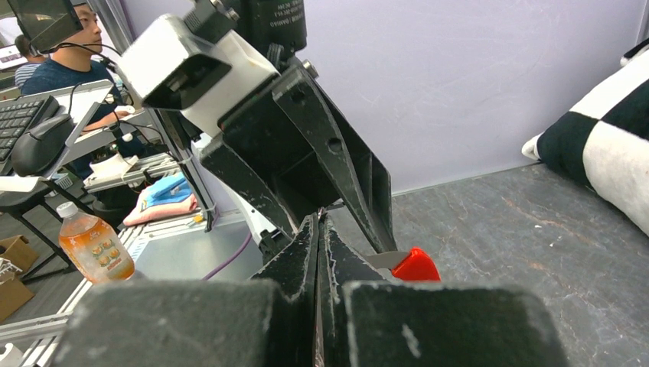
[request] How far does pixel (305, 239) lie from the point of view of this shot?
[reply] Roughly 0.111 m from the viewpoint.
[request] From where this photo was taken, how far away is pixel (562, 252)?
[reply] It's 0.522 m away.
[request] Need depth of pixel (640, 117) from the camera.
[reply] I'd say 0.466 m.
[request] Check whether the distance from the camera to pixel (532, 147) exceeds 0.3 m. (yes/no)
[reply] yes
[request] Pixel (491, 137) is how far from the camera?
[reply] 0.780 m.
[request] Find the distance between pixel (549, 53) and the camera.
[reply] Looks like 0.679 m.
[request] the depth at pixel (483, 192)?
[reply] Roughly 0.692 m from the viewpoint.
